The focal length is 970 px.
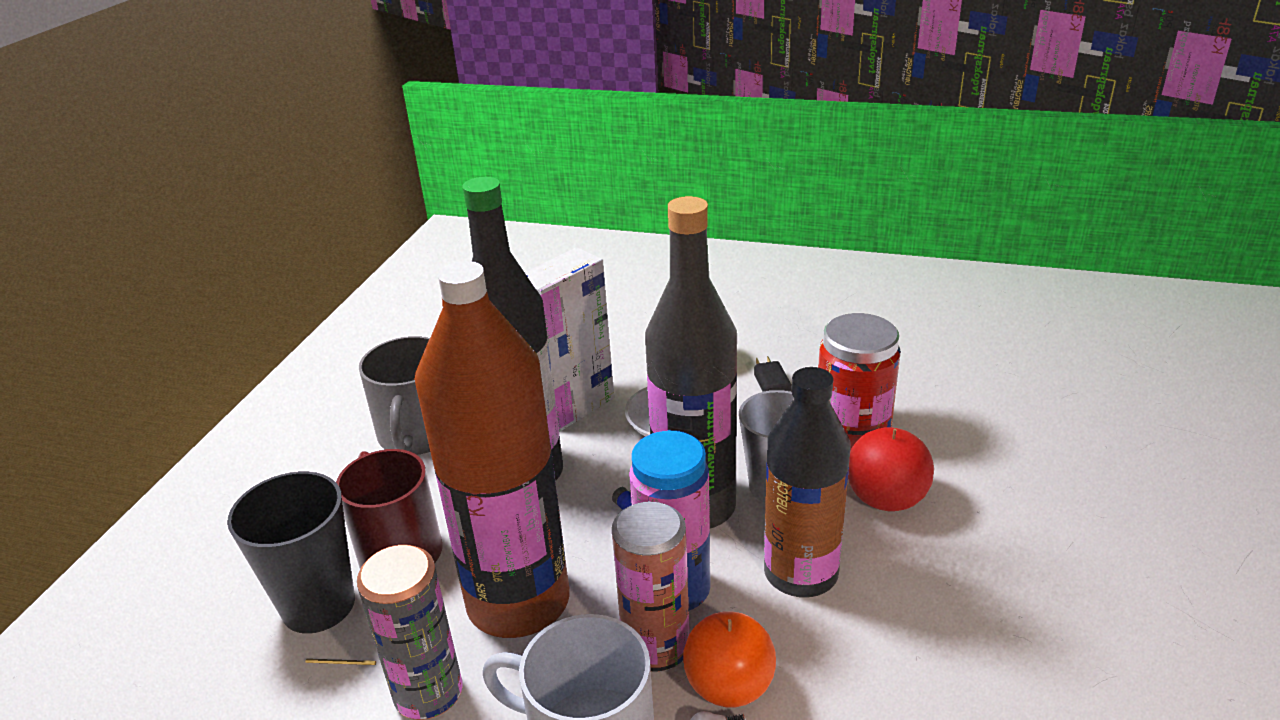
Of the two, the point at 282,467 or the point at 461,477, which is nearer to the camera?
the point at 461,477

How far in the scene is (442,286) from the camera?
63.4 centimetres

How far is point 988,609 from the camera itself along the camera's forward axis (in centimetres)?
77.7

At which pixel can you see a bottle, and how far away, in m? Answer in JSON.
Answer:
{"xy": [806, 489], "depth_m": 0.731}

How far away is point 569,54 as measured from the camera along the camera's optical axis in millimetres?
3654

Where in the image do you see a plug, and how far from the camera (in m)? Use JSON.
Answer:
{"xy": [771, 376], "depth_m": 1.027}

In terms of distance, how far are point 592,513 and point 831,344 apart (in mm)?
270

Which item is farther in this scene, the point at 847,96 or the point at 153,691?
the point at 847,96

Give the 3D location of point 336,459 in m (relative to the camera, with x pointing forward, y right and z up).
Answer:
(0.978, -0.307, -0.101)

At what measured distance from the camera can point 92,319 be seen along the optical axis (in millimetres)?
2665

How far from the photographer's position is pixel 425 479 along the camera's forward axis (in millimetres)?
817

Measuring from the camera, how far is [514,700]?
698 millimetres

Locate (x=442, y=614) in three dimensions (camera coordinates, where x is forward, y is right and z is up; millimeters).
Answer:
(684, -140, -180)

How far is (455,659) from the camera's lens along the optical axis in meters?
0.72

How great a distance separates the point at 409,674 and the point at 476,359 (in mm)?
233

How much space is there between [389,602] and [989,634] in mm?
457

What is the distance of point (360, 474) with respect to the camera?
84.4cm

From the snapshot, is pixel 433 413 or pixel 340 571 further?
pixel 340 571

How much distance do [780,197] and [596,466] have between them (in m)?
0.51
